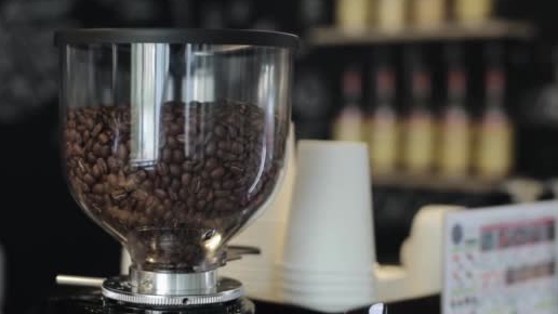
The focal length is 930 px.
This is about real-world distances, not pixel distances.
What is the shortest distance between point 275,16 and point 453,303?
3.27 meters

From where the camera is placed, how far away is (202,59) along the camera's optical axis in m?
0.92

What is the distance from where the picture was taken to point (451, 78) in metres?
3.66

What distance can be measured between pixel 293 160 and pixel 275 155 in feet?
0.82

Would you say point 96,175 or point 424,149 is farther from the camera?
point 424,149

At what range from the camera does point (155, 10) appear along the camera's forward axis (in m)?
4.13

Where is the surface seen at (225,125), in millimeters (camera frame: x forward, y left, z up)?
(924, 53, 32)

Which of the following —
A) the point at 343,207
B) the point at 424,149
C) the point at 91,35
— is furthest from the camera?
the point at 424,149

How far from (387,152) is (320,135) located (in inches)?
22.0

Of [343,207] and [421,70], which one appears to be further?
[421,70]

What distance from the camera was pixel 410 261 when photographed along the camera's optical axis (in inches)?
51.3

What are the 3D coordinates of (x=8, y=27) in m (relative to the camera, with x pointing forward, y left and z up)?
(3.63, 1.05, 0.50)

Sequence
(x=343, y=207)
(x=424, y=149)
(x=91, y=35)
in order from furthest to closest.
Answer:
(x=424, y=149) > (x=343, y=207) > (x=91, y=35)

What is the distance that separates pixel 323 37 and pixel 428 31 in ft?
1.70

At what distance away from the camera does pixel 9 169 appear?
361 cm

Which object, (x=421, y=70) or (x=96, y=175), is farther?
(x=421, y=70)

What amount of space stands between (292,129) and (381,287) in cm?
24

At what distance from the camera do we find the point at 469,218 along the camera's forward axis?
1.16 meters

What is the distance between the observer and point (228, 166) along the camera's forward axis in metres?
0.93

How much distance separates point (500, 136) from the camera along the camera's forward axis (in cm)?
345

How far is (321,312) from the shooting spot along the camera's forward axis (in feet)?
3.45

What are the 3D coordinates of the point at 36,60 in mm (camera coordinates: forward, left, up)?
(3711, 967, 385)

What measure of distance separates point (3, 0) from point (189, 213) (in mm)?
2929
